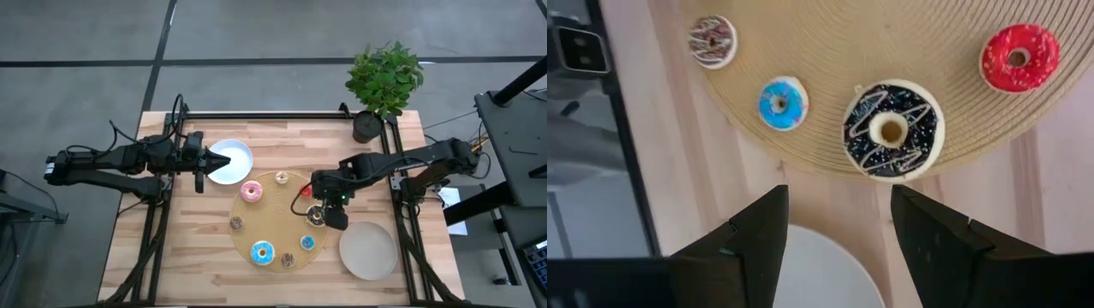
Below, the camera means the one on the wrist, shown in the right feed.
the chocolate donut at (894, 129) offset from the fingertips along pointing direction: 12.3 centimeters
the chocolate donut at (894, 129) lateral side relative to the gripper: right
